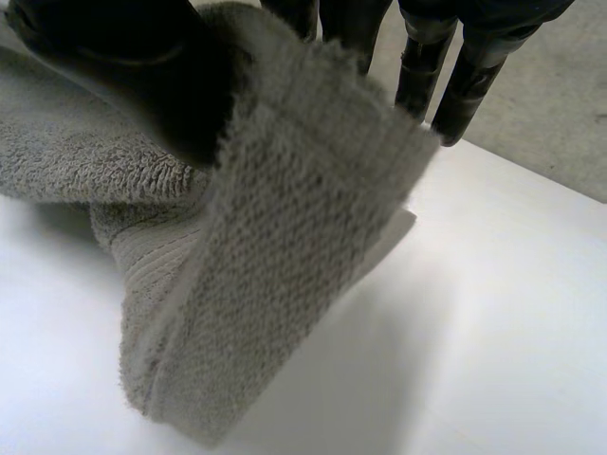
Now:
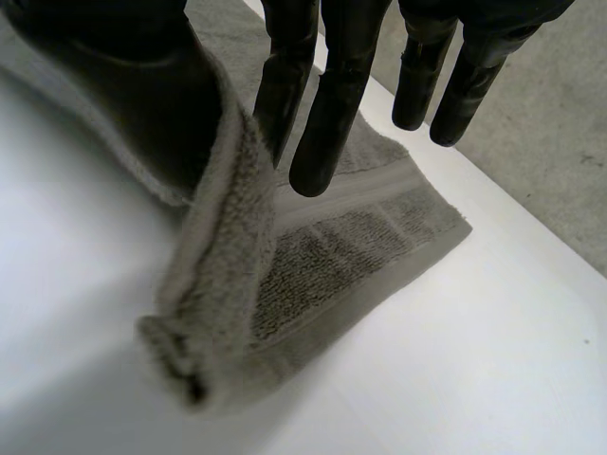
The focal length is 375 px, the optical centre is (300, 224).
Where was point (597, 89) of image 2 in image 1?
[589, 51]
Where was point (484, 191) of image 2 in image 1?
[505, 174]
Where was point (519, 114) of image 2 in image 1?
[519, 93]
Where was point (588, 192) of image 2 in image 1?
out of view
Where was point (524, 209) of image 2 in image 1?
[551, 181]
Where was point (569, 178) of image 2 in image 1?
[588, 140]
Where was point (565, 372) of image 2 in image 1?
out of view
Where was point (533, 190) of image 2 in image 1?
[555, 160]
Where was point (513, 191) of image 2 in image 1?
[535, 166]
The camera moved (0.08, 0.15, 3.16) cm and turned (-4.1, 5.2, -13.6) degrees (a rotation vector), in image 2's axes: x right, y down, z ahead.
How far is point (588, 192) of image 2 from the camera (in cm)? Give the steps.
Same point in image 1: out of view, so can't triangulate
Estimated depth: about 54.1 cm
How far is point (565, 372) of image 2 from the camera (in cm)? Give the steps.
Same point in image 1: out of view, so can't triangulate
Estimated depth: about 30.0 cm
